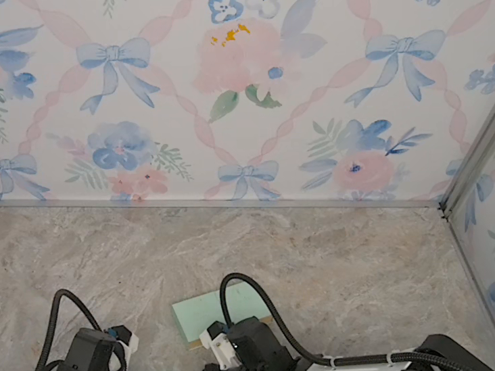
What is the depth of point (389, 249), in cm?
115.1
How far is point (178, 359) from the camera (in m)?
0.975
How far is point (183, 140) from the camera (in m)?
1.139
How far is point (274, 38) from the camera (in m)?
0.955
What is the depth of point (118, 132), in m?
1.122
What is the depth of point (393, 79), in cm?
101.9
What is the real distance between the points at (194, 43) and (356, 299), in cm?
61.5
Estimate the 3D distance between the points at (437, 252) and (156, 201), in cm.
66.6
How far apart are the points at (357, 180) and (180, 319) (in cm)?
57.2
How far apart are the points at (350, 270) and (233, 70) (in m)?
0.496
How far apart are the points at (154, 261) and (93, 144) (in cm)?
30.1
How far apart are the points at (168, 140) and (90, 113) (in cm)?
18.0
